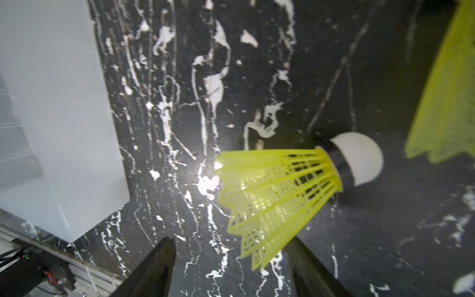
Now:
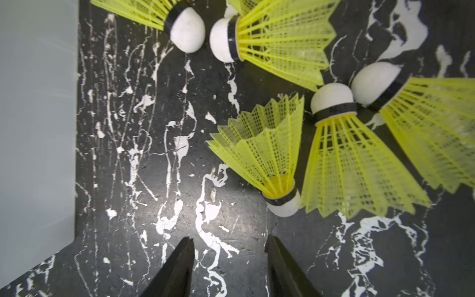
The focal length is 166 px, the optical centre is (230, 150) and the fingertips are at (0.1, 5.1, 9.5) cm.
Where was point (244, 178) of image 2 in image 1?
[302, 122]
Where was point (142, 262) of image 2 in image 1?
[190, 221]
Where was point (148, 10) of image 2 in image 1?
out of view
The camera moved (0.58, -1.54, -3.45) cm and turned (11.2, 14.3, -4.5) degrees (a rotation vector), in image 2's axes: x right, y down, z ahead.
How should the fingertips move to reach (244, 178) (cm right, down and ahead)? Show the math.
In image 1: (302, 122)
Lens distortion: small, but non-square pixels can throw off triangulation
Depth by eye ≈ 14.5 cm
Right of the camera = (x - centre x) · depth / focal length = (244 - 230) · 14.5 / 166 = 1.2 cm
Down from the camera = (y - centre y) · depth / focal length = (178 - 150) · 14.5 / 166 = 2.4 cm
Offset = (right, down, depth) - fingertips = (1.2, 2.4, 14.5) - (0.1, 5.1, 9.5) = (1.1, -2.7, 5.0) cm
If I closed now, would that point be between the fingertips? no
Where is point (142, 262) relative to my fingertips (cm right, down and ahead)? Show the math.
In image 1: (190, 221)
Lens distortion: small, but non-square pixels can throw off triangulation
Depth by eye ≈ 17.1 cm
Right of the camera ≈ -9.1 cm
Down from the camera ≈ 10.7 cm
Offset = (right, down, depth) - fingertips = (-9.1, 10.7, 17.1) - (0.1, 5.1, 9.5) = (-9.2, 5.6, 7.6) cm
If I closed now, would that point be between the fingertips? no
